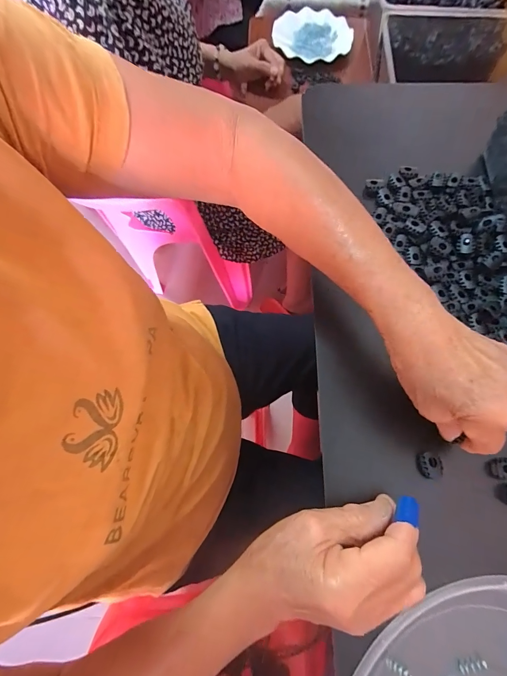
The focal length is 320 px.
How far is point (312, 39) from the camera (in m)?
0.75
